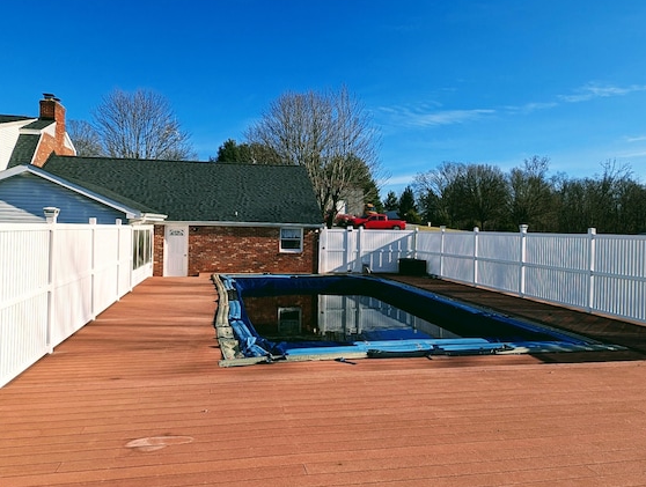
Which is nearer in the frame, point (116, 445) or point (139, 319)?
point (116, 445)

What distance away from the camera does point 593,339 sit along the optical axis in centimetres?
709

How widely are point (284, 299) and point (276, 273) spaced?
8.10 feet

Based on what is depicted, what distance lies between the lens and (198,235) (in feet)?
59.6

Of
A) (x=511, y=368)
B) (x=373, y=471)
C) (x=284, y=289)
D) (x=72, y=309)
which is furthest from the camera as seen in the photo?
(x=284, y=289)

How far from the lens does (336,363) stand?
18.1ft

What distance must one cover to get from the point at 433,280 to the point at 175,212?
1021 centimetres

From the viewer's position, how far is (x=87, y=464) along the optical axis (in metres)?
2.84

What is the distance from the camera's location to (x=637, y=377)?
5.11 metres

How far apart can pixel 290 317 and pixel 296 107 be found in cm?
2289

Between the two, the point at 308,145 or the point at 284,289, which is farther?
the point at 308,145

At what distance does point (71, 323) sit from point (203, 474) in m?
4.91

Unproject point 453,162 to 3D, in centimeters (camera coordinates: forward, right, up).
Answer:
(5310, 1469, 917)

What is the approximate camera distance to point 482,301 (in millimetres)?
11512

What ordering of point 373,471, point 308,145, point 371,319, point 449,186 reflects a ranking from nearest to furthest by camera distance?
point 373,471 < point 371,319 < point 308,145 < point 449,186

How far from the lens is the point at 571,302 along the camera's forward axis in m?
10.1

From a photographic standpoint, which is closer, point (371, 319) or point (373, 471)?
point (373, 471)

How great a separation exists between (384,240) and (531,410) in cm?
1608

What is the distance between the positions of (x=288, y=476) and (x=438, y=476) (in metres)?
0.90

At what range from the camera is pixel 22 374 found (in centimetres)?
476

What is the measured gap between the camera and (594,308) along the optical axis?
369 inches

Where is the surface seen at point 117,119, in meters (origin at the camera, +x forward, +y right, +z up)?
(34.23, -15.29, 9.21)

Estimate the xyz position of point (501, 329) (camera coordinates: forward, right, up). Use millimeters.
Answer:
(8991, 3407, -1633)
